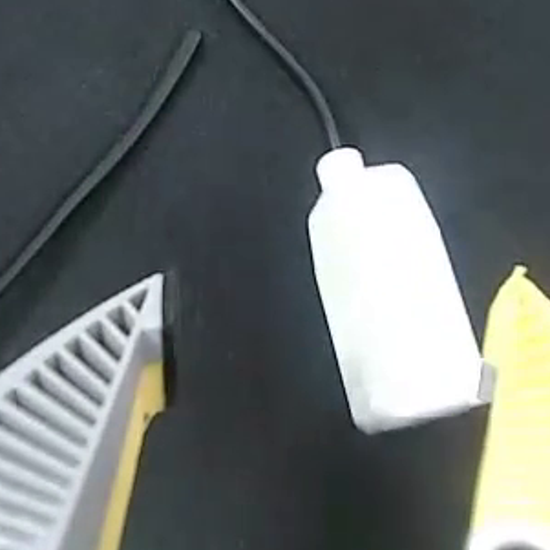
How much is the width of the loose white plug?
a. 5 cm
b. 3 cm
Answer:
b
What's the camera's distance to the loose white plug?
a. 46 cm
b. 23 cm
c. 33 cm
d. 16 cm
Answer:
d
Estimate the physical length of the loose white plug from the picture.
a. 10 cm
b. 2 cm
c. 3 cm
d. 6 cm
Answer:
d
